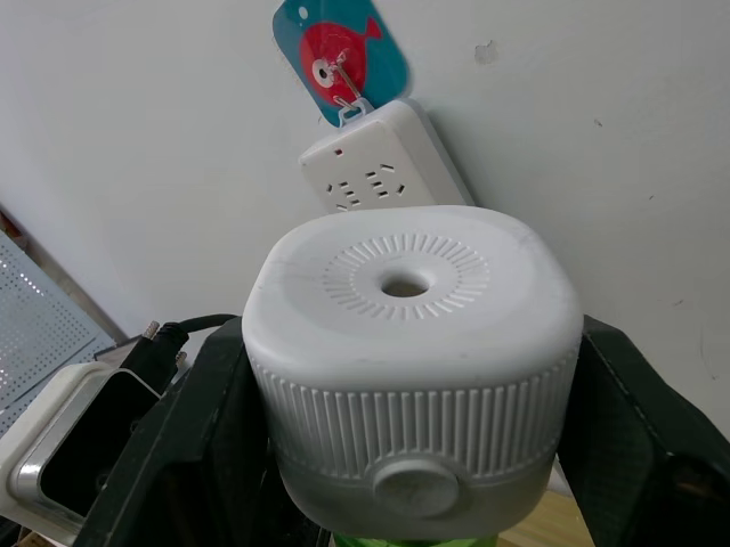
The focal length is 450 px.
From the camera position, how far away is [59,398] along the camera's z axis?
12.7 cm

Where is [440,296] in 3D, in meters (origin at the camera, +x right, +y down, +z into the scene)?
(0.013, 0.004, 0.074)

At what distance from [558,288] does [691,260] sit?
20.8 centimetres

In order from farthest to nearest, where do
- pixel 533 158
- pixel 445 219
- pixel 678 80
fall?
pixel 533 158 > pixel 678 80 > pixel 445 219

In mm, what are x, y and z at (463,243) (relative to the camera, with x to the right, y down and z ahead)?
(19, -6, 88)

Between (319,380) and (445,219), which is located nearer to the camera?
(319,380)

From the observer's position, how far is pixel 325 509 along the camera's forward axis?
75 mm

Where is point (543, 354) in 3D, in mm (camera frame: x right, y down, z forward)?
(25, 11, 62)

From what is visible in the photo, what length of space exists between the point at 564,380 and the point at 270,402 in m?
0.045

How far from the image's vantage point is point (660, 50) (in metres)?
0.181

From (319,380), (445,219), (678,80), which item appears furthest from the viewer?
(678,80)

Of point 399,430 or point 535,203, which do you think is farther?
point 535,203

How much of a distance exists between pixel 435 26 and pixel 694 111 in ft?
0.414

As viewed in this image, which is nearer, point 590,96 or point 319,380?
point 319,380

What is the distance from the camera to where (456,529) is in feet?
0.244

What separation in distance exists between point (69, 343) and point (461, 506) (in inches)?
55.54

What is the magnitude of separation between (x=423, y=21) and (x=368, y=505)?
0.761 ft

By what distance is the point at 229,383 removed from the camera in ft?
0.220

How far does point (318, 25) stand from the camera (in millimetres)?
261

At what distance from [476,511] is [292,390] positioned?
0.037m

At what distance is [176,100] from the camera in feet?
1.357

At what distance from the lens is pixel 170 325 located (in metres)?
0.174

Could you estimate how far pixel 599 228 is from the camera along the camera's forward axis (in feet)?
0.809
